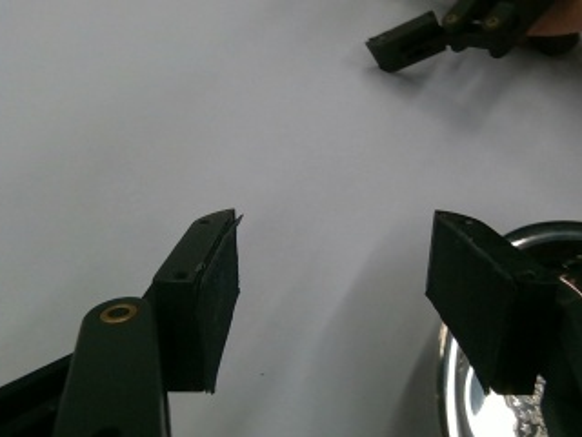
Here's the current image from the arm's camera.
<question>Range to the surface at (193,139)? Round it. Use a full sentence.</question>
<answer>From the viewpoint of this photo, the surface at (193,139) is 20 centimetres away.</answer>
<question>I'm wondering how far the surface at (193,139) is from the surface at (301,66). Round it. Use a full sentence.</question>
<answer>The distance of the surface at (301,66) from the surface at (193,139) is about 8 centimetres.</answer>
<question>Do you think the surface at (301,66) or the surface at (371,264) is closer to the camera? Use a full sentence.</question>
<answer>Between the surface at (301,66) and the surface at (371,264), the lens is nearest to the surface at (371,264).</answer>
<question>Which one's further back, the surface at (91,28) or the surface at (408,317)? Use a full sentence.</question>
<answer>Of the surface at (91,28) and the surface at (408,317), the one sitting further away is the surface at (91,28).</answer>
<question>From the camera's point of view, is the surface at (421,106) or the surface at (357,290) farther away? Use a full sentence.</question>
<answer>Of the surface at (357,290) and the surface at (421,106), the one sitting further away is the surface at (421,106).</answer>
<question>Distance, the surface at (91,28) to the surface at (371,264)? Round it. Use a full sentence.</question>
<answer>The Euclidean distance from the surface at (91,28) to the surface at (371,264) measures 20 centimetres.</answer>
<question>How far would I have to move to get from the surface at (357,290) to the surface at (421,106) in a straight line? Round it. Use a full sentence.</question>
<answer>The distance separating the surface at (357,290) and the surface at (421,106) is roughly 12 centimetres.</answer>
